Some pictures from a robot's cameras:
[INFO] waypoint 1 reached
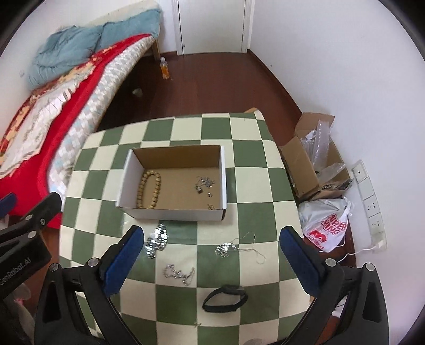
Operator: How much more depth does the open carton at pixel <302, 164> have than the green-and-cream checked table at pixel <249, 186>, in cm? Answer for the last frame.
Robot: 34.6
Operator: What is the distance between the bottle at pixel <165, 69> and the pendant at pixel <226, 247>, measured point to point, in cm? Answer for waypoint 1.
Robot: 159.8
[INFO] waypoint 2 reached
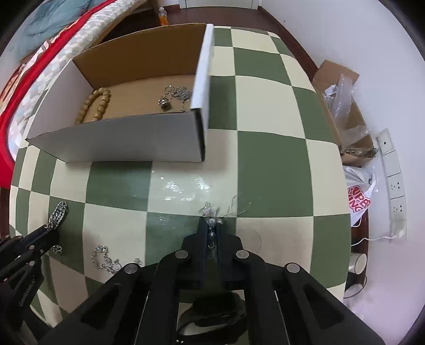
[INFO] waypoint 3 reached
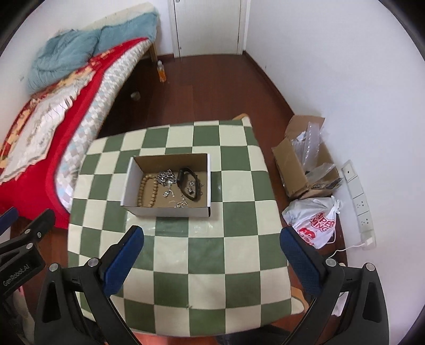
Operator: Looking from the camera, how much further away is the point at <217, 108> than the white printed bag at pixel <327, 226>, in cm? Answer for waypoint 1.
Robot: 55.8
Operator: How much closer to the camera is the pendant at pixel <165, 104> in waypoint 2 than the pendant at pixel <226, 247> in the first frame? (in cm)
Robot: 12.3
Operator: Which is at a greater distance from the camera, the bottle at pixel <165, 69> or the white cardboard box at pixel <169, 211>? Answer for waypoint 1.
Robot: bottle
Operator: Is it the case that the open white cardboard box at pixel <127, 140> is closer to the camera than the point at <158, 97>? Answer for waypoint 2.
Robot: Yes.
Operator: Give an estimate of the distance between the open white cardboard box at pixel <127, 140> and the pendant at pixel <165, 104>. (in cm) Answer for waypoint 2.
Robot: 7.0
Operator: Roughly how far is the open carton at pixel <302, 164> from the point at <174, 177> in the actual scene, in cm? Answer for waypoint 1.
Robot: 60.8
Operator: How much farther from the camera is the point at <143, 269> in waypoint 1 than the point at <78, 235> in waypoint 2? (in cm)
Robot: 12.7
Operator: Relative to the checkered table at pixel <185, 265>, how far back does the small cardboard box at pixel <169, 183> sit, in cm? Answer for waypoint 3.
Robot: 8.2
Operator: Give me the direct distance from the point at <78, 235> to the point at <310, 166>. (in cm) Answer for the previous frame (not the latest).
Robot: 24.6
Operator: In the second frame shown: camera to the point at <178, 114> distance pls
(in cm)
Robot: 7.3
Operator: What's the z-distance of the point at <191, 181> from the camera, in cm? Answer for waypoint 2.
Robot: 13.5
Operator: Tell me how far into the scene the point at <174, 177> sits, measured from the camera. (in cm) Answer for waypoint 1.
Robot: 33.4
